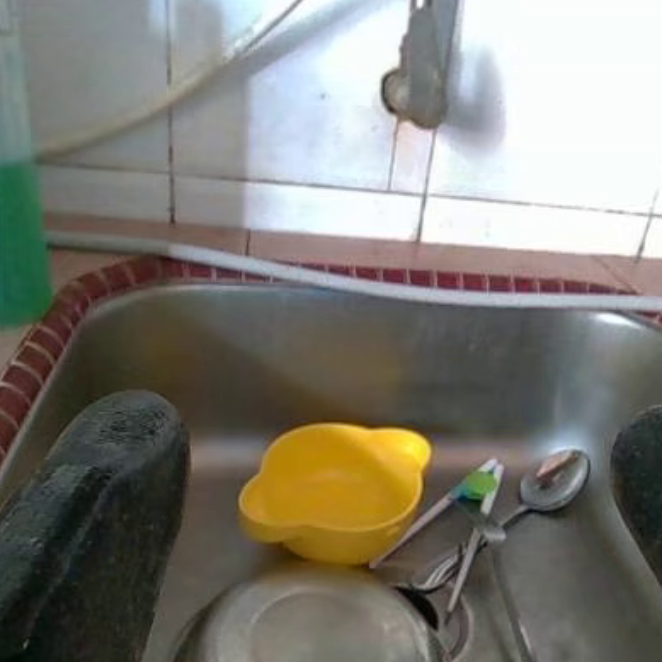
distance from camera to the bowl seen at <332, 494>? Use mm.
429 mm
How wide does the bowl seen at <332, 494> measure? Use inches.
4.0 in
